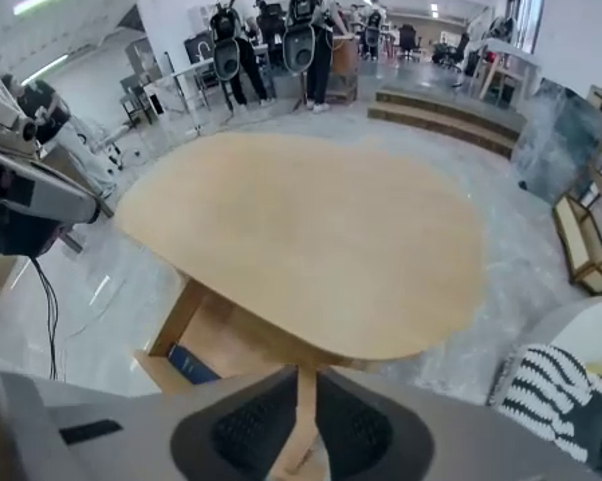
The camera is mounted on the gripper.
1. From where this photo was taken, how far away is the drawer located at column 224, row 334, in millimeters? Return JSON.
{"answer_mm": 356}
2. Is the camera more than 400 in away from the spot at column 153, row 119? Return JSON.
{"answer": false}
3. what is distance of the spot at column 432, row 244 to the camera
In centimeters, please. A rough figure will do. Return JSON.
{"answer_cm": 29}
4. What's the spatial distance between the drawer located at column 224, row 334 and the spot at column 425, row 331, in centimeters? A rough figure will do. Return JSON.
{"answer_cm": 35}
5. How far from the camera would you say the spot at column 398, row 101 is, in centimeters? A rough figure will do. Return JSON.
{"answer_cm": 177}
